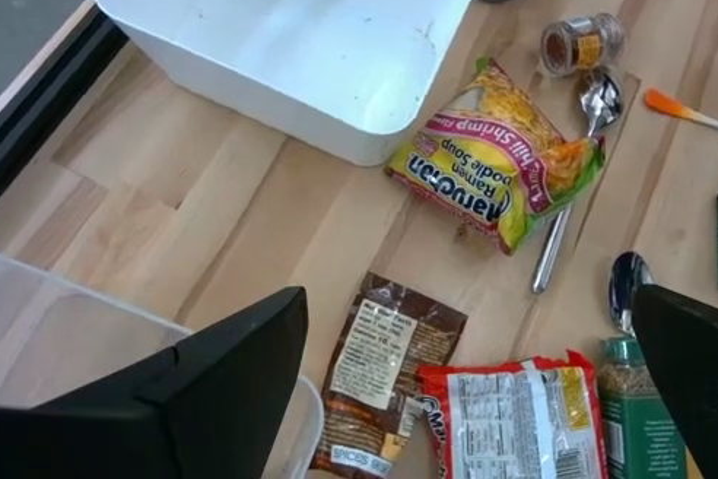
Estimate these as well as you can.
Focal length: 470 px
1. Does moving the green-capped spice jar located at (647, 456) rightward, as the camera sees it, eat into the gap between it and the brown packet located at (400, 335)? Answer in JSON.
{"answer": "no"}
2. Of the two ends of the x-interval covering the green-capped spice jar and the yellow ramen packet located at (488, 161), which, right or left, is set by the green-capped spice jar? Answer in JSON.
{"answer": "right"}
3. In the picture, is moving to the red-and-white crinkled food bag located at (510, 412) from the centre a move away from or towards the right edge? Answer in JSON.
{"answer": "towards"}
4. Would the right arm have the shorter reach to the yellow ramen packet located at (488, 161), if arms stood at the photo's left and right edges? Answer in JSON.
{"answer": "yes"}
